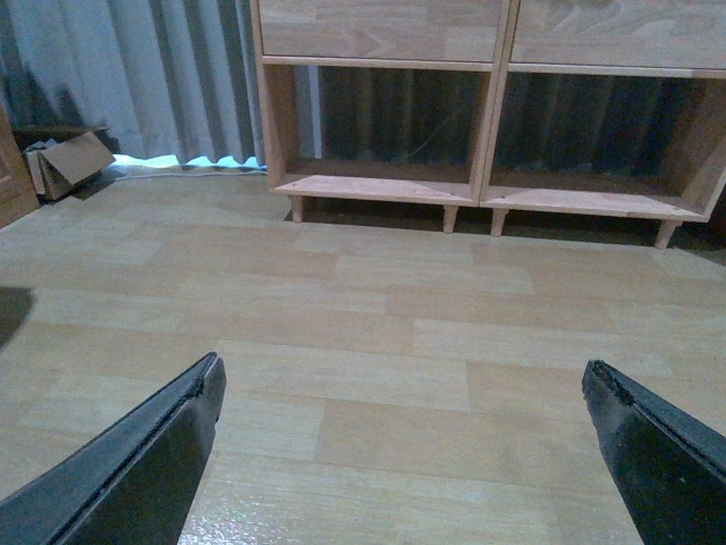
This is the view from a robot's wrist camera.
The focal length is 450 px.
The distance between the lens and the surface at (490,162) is 125.2 centimetres.
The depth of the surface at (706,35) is 99.8 centimetres.
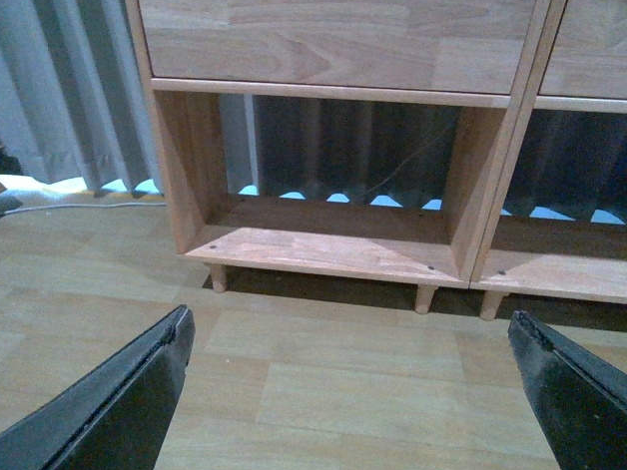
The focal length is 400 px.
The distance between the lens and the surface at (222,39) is 57.7 centimetres.
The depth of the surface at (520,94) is 54.7 centimetres.
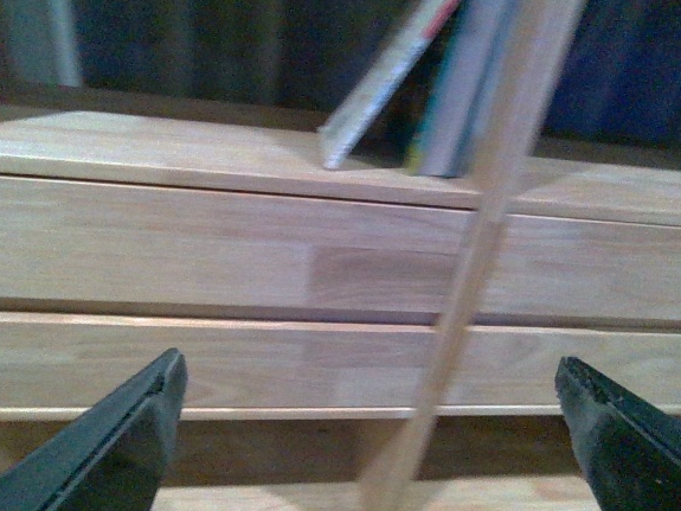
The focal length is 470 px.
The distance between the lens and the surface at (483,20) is 42.9 centimetres.
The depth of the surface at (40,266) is 44.4 centimetres.
